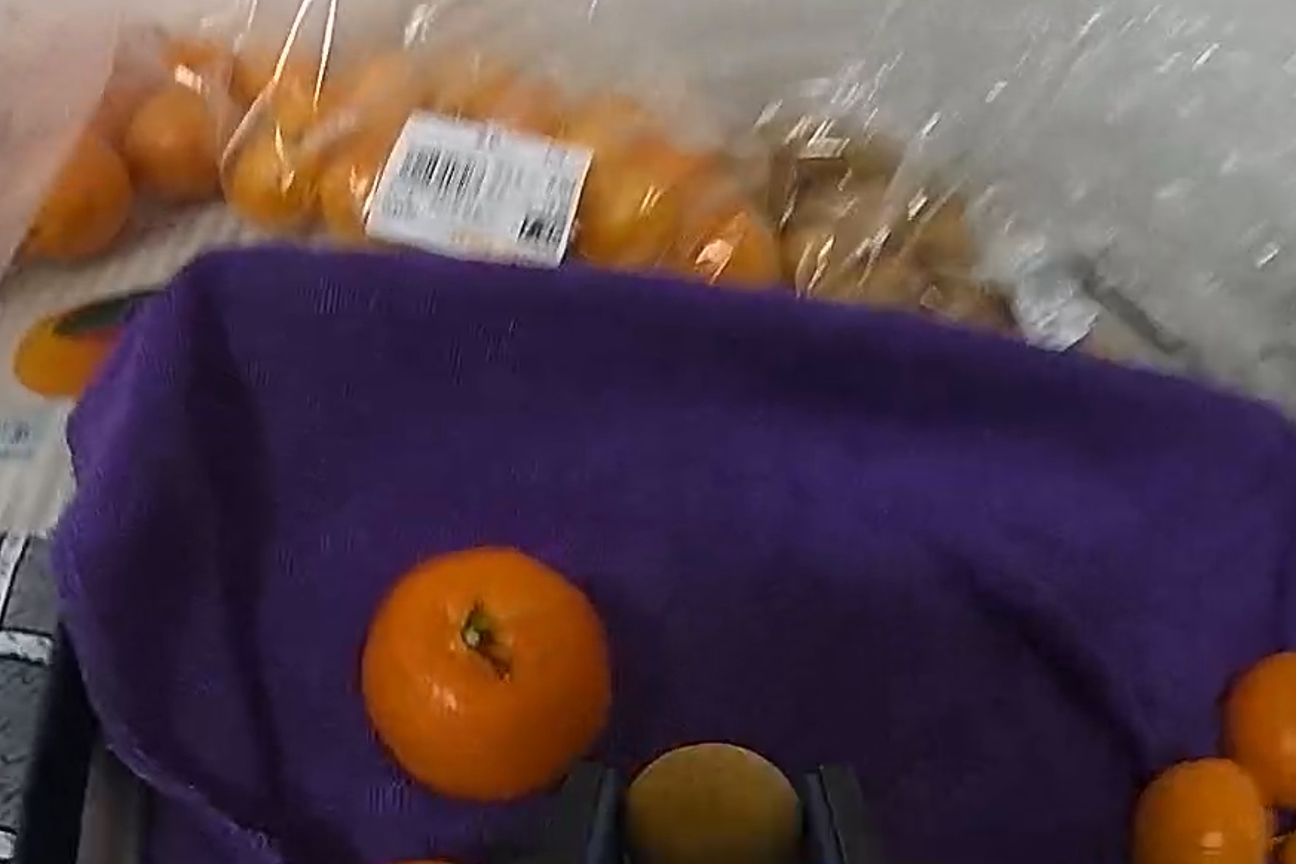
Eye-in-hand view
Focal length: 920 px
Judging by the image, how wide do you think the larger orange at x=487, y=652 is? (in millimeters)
That'd be about 41 millimeters.
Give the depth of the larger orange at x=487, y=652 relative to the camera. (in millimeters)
Maybe 135 millimeters.
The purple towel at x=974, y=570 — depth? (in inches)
Maybe 8.6 inches.
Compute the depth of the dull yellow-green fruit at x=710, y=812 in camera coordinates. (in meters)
The depth is 0.109 meters.
